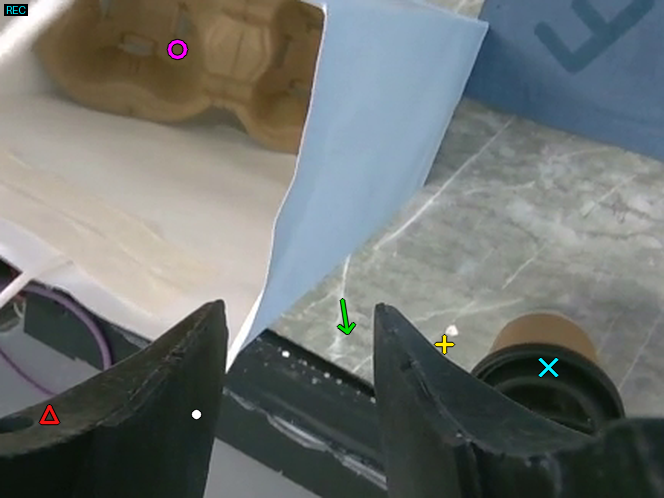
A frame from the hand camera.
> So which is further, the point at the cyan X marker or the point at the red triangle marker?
the point at the cyan X marker
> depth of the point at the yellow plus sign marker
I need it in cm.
44 cm
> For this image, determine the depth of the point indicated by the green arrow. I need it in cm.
47 cm
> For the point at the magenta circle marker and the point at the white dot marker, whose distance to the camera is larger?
the point at the magenta circle marker
